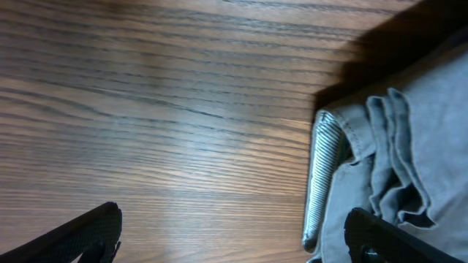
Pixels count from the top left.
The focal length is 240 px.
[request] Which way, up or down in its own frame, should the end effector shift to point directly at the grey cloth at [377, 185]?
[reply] down
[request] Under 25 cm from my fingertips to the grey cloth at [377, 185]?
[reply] yep
